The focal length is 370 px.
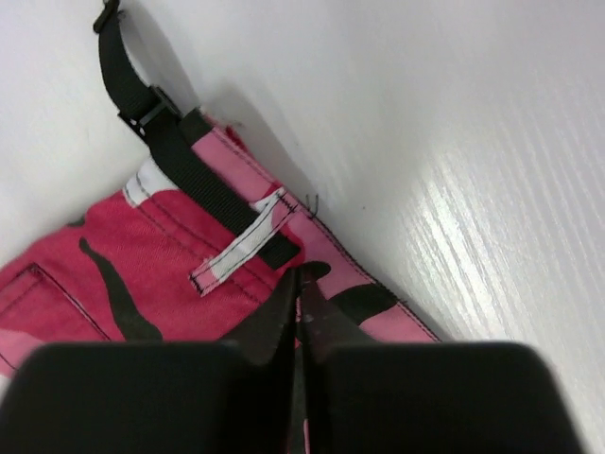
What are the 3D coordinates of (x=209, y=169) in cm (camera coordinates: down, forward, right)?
(-2.0, 12.8, -3.2)

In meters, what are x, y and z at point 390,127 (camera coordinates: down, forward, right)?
(-0.036, 0.132, 0.032)

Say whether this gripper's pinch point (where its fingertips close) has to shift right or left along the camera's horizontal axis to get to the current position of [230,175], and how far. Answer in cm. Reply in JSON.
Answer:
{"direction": "left", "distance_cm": 2.3}

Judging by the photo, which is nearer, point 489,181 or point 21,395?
point 21,395

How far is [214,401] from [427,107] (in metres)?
0.124

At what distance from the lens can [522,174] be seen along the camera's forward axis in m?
0.128

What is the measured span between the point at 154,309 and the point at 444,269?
11.9 centimetres

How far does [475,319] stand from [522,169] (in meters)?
0.060

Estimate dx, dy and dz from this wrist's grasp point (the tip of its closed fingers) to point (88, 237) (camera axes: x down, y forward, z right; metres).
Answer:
(-0.017, 0.001, -0.085)

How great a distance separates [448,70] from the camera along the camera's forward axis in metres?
0.124

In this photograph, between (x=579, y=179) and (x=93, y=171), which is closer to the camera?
(x=579, y=179)

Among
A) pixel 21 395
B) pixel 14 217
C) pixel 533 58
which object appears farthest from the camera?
pixel 14 217

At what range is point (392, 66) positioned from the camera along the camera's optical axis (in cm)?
12.7

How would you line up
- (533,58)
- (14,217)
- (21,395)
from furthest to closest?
(14,217) → (533,58) → (21,395)

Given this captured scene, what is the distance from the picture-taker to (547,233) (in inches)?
5.18

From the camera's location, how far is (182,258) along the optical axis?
0.475ft

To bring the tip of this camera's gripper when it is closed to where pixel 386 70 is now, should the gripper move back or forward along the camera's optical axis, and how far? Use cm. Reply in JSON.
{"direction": "back", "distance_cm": 2.1}

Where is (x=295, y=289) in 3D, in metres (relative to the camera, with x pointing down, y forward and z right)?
(0.020, 0.122, -0.002)

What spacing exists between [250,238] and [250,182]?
0.070ft

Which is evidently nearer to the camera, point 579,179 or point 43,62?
point 579,179

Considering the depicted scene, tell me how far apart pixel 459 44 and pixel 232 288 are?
120mm

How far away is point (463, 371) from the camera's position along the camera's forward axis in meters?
0.033

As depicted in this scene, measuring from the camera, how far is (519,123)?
4.88 inches

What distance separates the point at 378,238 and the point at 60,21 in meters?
0.153

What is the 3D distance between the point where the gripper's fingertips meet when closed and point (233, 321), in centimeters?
3.2

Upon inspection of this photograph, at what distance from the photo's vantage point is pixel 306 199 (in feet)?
0.476

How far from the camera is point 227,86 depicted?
140mm
